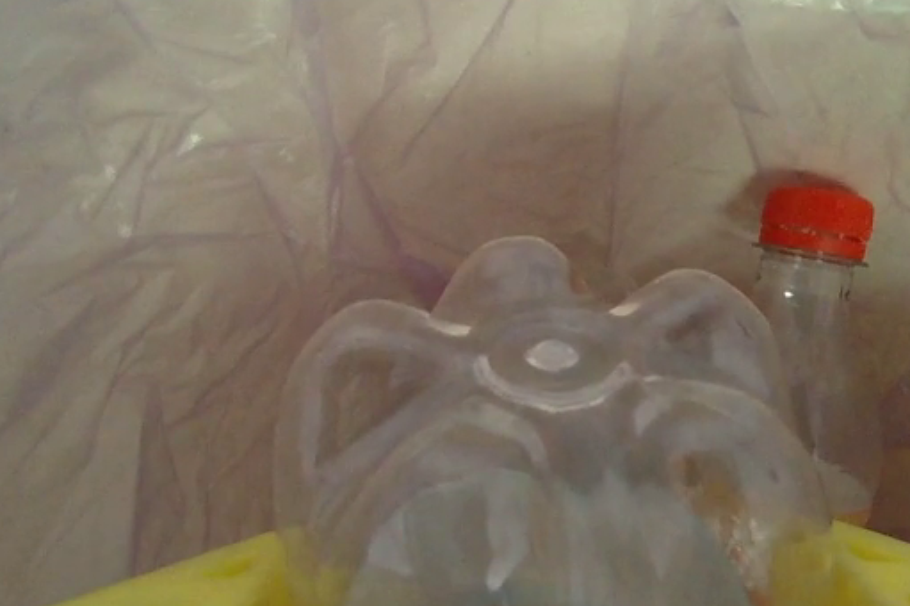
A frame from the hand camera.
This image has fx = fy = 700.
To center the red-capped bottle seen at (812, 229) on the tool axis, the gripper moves eight centimetres to the right and zero centimetres up.
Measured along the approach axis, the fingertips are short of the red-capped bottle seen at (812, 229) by twelve centimetres.
